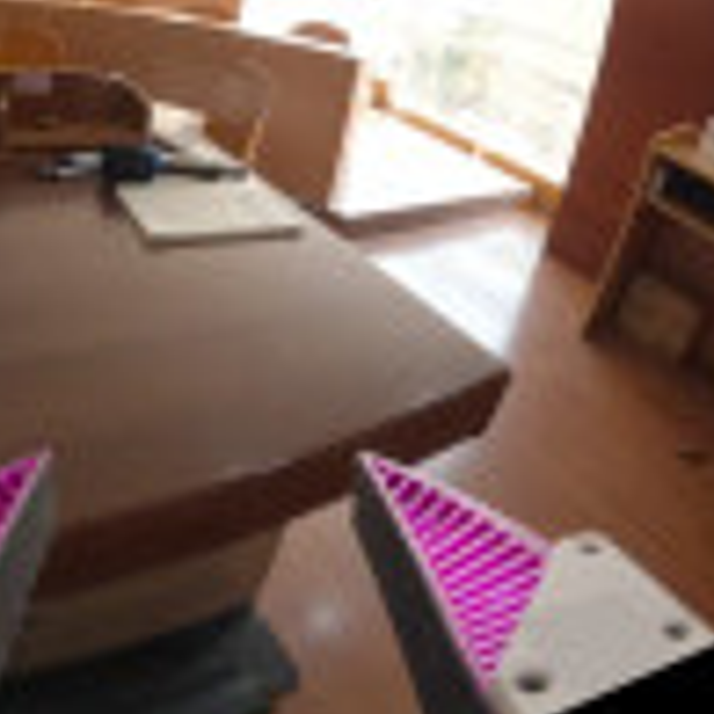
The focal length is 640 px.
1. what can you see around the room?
a brown table, chairs, a wooden floor, a bright window, a shelf unit and gripper fingers
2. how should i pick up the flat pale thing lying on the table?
grip it by an edge and lift gently
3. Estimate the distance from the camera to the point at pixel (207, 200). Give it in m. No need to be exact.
1.0 m
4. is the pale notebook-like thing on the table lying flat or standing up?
it's lying flat on the table.
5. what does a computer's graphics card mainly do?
it handles the work of drawing images and video for the screen.
